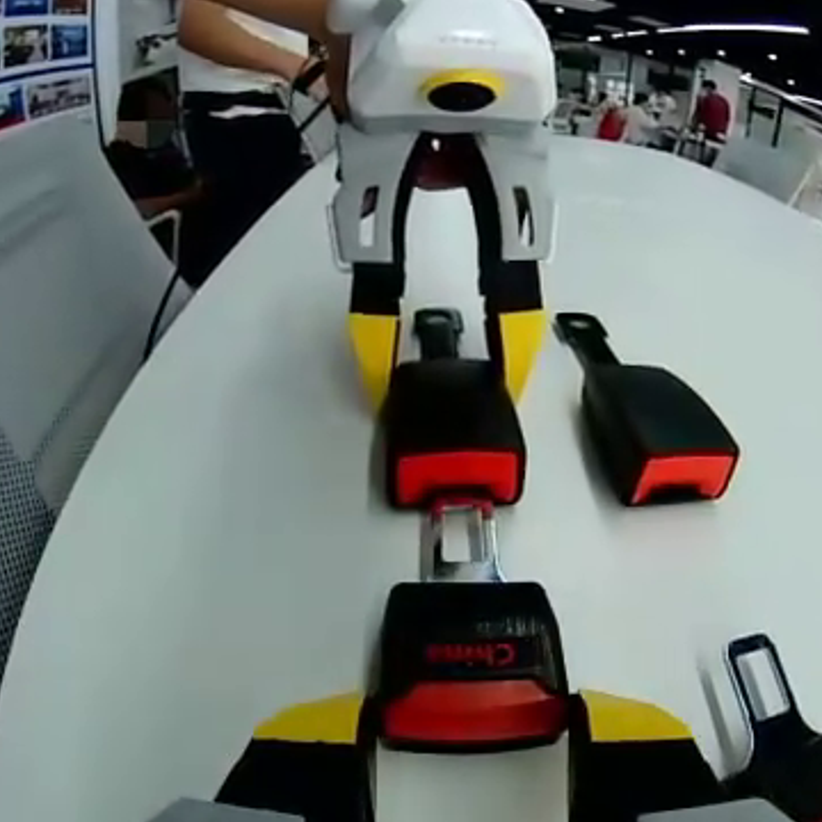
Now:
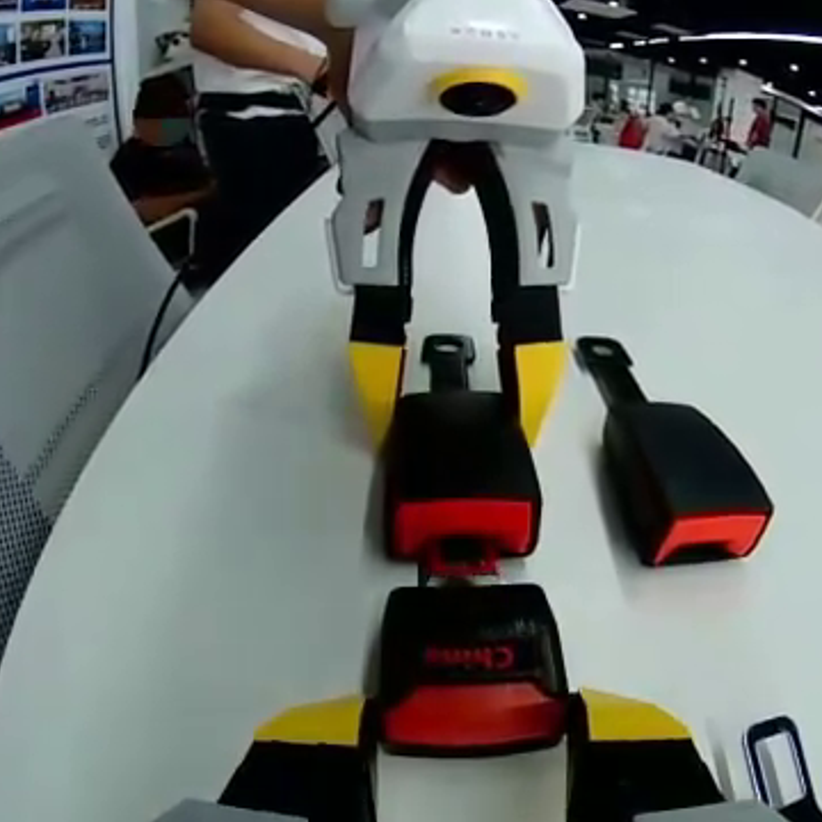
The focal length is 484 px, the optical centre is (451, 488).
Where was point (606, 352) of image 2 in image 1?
[583, 325]
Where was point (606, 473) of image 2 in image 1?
[585, 427]
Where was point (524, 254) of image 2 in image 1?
[506, 233]
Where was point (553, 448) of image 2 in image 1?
[536, 406]
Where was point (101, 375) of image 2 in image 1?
[106, 361]
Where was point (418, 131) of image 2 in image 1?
[409, 125]
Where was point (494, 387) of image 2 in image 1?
[481, 354]
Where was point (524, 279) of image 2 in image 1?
[507, 255]
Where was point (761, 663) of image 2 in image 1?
[738, 594]
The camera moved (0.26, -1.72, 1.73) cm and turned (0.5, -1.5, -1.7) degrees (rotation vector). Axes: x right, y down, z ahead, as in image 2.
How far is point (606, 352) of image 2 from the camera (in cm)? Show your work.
Same point in image 1: (583, 325)
Lens distortion: too large to triangulate
Depth ≈ 25.4 cm
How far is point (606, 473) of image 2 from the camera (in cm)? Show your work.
Same point in image 1: (585, 427)
Lens distortion: small
With the camera's turn undone = (585, 427) rotated by (-0.5, 1.5, 1.7) degrees = (600, 435)
Shift in y = 435 - 473 = -38 px
Pixels from centre = 435 - 488 = -53 px
Depth = (focal length * move down - pixels from centre * move ahead) / shift = (484 * (-1.72) - (-53) * 1.73) / (-38) = (-832.48 - (-91.69)) / (-38) = -740.79 / (-38) = 19.5 cm
